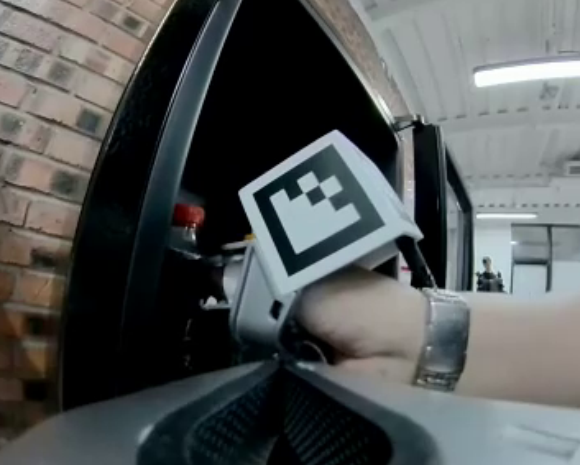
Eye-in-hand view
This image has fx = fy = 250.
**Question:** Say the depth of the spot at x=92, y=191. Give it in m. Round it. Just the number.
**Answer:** 0.07

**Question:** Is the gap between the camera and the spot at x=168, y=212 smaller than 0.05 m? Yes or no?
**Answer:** no

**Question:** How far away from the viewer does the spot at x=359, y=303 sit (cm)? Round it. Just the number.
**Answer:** 12

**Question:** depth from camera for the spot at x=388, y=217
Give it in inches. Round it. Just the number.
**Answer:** 4

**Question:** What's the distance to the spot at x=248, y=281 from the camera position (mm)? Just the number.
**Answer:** 126

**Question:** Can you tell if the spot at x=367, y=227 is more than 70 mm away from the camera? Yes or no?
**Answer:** yes

